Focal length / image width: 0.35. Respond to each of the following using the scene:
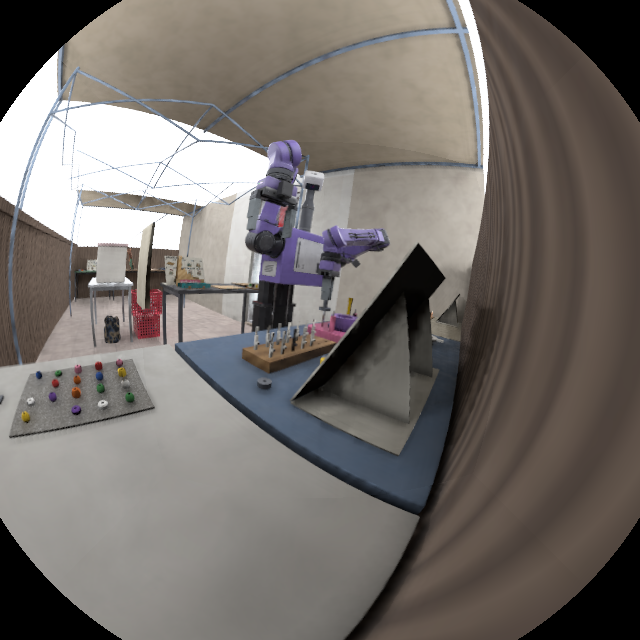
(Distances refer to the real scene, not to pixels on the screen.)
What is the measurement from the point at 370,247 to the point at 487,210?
595 millimetres

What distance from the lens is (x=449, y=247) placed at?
192.8 centimetres

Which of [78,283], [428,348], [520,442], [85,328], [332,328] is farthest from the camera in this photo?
[78,283]

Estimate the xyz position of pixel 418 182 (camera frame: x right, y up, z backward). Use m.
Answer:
(1.080, 1.507, -2.005)

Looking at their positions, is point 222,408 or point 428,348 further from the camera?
point 428,348

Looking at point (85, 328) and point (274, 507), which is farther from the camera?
point (85, 328)

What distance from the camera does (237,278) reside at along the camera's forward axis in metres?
3.96

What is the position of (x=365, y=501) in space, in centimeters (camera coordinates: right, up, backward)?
(4.7, -18.7, -17.8)

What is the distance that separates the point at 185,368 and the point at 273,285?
77.0 centimetres

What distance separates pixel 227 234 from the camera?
4.12 m

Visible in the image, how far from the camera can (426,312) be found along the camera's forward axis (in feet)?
1.73

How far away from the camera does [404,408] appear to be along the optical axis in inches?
12.82

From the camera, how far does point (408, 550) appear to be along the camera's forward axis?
0.439ft

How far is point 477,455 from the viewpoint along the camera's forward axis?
0.12 metres

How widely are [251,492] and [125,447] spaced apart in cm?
16.3

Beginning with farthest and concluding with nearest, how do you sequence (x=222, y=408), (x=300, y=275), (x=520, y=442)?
(x=300, y=275)
(x=222, y=408)
(x=520, y=442)

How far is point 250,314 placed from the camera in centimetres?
391.5

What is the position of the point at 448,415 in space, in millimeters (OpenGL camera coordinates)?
(242, -180, -353)

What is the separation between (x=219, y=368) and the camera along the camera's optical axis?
43.2 centimetres

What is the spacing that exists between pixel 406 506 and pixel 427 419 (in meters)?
0.19

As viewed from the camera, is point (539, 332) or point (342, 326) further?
point (342, 326)

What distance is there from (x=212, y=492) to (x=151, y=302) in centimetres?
322.6

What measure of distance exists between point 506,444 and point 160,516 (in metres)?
0.27
